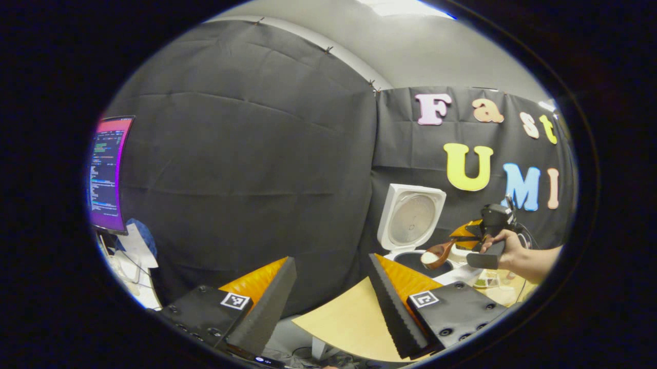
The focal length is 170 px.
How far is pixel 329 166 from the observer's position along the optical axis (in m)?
0.918

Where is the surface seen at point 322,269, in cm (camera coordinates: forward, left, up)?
(93.1, 4.7, -60.6)

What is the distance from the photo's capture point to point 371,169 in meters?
1.209

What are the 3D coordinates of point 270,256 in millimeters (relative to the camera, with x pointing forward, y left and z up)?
(685, 284, -379)

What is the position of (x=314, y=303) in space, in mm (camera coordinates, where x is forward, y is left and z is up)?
(902, 109, -962)

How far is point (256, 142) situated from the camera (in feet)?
1.992

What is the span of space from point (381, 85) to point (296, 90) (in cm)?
216.8

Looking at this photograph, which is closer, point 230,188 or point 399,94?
point 230,188

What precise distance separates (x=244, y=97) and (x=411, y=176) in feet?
3.566

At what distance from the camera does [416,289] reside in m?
0.076

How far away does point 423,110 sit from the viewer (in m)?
0.987

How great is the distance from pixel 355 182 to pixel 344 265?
0.696 m

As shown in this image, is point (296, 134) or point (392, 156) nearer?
point (296, 134)

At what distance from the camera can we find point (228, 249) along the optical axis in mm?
542

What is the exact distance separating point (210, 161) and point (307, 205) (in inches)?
20.44

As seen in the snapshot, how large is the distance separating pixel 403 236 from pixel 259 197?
601 millimetres

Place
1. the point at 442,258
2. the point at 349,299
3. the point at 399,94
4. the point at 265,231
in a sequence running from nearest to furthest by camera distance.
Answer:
the point at 442,258 → the point at 349,299 → the point at 265,231 → the point at 399,94

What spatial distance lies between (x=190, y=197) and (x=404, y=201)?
74.2 cm

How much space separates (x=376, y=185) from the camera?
1147mm

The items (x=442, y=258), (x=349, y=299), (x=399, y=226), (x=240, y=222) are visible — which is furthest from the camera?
(x=240, y=222)

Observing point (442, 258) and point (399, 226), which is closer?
point (442, 258)

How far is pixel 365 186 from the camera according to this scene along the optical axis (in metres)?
1.177

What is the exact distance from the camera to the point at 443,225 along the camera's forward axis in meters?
0.831
